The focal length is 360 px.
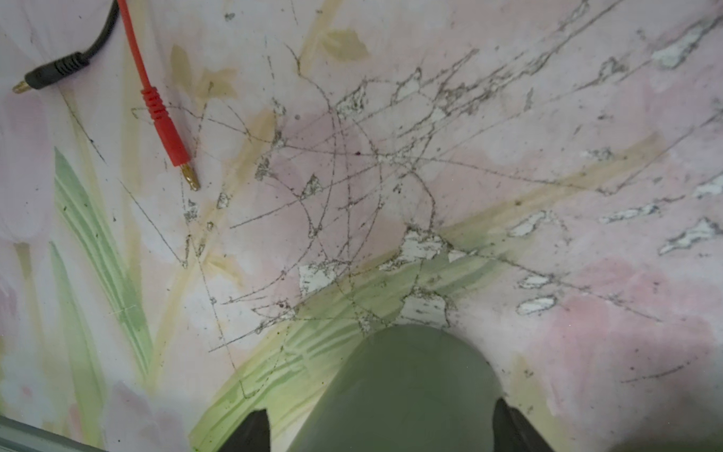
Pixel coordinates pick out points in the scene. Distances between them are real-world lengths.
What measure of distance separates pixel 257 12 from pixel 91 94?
0.103 m

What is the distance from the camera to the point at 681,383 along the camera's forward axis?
0.422 ft

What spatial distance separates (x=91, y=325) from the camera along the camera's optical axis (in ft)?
0.750

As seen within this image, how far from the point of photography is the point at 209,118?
6.83 inches

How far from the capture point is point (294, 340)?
0.182m

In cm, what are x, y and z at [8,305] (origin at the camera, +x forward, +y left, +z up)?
(25.1, 23.1, -4.9)

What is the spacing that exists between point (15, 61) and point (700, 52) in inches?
12.28

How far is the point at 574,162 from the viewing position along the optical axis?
127 millimetres

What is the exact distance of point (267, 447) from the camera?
3.69 inches

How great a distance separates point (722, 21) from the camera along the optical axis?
0.348 ft

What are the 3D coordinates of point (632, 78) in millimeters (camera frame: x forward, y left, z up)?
(116, -93, 47)

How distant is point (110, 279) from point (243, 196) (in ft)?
0.342

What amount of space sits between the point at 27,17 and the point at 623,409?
33.1 centimetres

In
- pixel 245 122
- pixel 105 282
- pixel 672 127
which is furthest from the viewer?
pixel 105 282

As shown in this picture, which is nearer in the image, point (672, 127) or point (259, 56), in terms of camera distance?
point (672, 127)

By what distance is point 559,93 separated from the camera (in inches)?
4.90

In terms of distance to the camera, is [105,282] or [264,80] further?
[105,282]
